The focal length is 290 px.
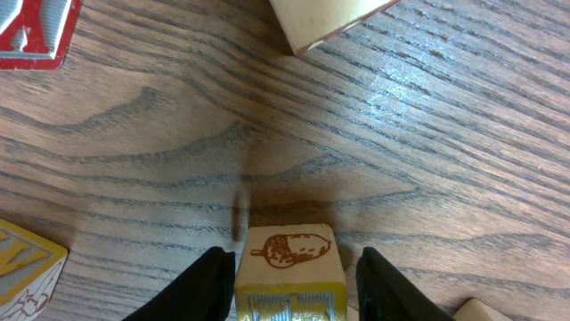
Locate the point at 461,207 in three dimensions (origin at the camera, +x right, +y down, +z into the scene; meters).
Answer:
(0.062, 0.016, 0.101)

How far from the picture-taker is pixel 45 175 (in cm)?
10.2

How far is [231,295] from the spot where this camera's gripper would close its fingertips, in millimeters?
20

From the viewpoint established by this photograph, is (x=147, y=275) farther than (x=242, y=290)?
Yes

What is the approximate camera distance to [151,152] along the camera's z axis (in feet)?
0.323

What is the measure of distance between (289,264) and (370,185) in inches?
1.57

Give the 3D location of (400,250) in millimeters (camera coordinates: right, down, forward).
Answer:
(42, 33, 107)

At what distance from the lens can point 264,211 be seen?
0.104 meters

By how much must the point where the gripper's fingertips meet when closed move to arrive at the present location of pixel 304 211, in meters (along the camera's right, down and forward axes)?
(0.007, -0.016, 0.008)

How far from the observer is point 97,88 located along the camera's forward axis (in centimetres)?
9.3

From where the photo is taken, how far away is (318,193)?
10.1cm

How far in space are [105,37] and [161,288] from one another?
93mm

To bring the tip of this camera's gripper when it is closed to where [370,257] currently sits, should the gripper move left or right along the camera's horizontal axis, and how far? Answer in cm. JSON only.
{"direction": "right", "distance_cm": 2.5}

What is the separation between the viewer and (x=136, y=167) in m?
0.100

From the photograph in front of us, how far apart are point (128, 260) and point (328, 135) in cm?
9.0

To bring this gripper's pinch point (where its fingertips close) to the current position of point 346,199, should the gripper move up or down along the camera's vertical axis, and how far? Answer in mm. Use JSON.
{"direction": "up", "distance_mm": 20}

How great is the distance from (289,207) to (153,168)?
4.9 centimetres

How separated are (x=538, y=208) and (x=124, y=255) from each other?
0.501 feet

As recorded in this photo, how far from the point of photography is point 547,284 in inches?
4.31

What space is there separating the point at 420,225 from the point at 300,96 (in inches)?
2.47

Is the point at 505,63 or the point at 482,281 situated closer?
the point at 505,63

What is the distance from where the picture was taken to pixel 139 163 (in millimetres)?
100

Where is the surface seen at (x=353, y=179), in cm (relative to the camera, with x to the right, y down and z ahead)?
(2.3, 0.6, 9.9)

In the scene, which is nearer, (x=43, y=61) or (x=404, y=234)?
(x=43, y=61)

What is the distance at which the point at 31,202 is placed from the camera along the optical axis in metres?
0.105
